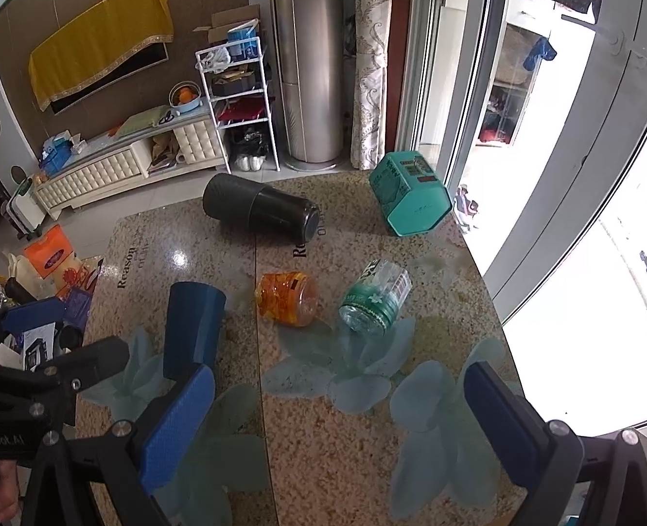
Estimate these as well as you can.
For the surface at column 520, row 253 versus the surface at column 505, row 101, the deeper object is the surface at column 505, row 101.
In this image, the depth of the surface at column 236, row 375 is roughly 342 mm.
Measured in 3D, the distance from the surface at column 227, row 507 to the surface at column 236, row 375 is 170 mm.
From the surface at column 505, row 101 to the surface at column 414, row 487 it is 2022 mm.
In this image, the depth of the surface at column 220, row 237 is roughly 475 mm.
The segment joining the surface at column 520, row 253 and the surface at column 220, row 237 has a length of 742 mm.
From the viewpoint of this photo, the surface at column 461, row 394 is 308 mm away.
